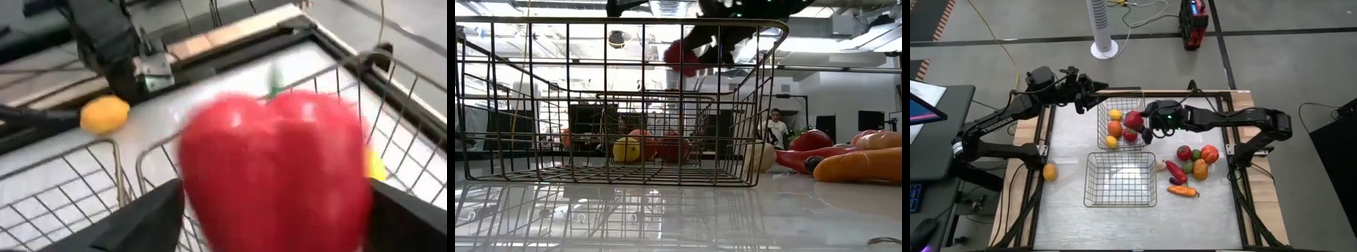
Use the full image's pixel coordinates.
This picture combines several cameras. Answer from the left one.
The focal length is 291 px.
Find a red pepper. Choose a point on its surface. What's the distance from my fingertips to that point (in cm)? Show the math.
Where the fingertips would meet: at (275, 193), depth ≈ 10.9 cm
Red pepper: at (275, 192), depth ≈ 8.9 cm
Ahead = object depth − fingertip depth = 8.9 − 10.9 = -2.0 cm
Right of the fingertips ≈ -0.2 cm
Down from the fingertips ≈ -0.4 cm
Total distance = √(ahead² + right² + down²) = √((-2.0)² + (-0.2)² + (-0.4)²) = 2.0 cm
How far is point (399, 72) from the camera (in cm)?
192.9
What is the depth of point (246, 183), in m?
0.088
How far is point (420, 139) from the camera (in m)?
0.384
